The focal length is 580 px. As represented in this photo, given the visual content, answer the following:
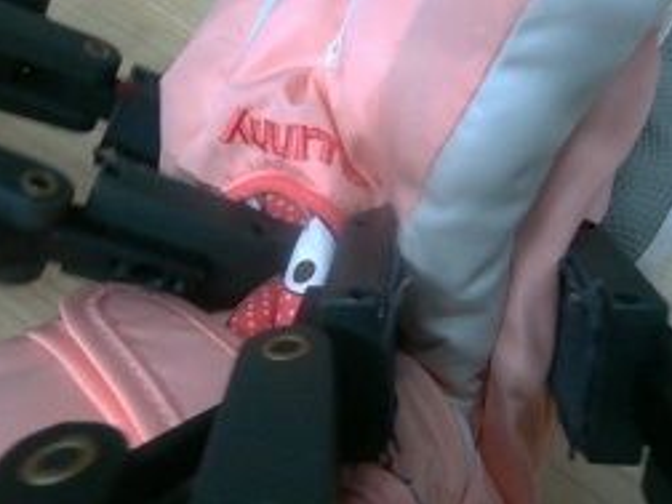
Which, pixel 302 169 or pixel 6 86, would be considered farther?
pixel 6 86

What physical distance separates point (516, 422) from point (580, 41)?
56 mm

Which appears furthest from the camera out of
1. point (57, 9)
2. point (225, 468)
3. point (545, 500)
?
point (57, 9)

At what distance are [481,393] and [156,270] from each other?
5.3 centimetres

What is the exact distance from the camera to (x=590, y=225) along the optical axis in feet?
0.297

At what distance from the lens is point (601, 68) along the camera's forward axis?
0.066 metres

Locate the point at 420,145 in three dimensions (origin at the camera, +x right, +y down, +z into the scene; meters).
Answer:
(0.012, -0.015, 0.079)

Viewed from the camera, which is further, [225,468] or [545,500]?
[545,500]

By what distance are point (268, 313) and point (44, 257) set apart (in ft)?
0.105

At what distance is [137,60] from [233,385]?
0.538 feet

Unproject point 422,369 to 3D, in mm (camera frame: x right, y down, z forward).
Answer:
(13, 17, 86)

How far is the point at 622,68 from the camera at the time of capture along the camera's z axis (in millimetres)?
73

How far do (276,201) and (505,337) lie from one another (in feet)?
0.145

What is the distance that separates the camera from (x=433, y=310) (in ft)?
0.271

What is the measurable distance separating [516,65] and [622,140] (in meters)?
0.026

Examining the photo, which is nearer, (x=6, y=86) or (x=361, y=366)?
(x=361, y=366)

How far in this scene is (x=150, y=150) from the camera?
0.112m

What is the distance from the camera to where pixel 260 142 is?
9.9cm

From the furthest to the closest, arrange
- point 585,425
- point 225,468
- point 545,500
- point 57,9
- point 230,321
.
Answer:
point 57,9 > point 545,500 > point 230,321 > point 585,425 > point 225,468

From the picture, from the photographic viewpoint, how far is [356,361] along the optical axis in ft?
0.240

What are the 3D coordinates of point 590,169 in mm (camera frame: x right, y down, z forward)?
(37, -12, 81)

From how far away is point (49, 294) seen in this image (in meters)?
0.176

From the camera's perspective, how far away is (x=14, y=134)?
0.200m
